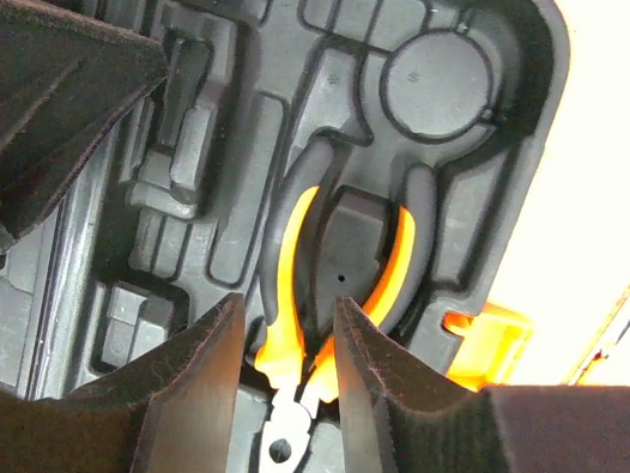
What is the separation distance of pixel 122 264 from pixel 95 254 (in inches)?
0.72

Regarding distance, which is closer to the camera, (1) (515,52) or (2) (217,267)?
(1) (515,52)

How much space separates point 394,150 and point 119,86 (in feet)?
0.315

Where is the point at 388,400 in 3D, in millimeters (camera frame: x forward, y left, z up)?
(68, -11, -24)

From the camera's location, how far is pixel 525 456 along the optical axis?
0.101ft

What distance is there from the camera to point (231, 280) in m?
0.201

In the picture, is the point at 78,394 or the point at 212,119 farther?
the point at 212,119

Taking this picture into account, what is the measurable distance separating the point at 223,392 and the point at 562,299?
0.147 meters

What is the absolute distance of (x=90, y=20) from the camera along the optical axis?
0.127 metres

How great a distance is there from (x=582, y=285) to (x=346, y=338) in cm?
12.9

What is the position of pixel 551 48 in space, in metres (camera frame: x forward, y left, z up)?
(0.141, -0.071, 0.057)

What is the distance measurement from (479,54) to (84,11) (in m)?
0.135

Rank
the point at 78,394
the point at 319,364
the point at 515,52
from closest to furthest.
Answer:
the point at 78,394 → the point at 515,52 → the point at 319,364

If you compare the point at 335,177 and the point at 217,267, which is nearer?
the point at 335,177

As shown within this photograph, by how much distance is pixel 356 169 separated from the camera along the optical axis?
177 millimetres

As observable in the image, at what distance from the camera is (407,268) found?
6.47 inches

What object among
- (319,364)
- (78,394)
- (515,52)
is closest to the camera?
(78,394)

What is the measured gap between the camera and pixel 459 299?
0.529 ft

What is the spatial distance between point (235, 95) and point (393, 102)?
5.8 centimetres

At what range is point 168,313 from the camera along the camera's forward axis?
189 mm

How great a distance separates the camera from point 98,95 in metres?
0.140

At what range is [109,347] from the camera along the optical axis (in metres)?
0.197

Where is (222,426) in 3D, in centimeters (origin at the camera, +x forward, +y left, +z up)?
(11.4, 2.3, -4.7)
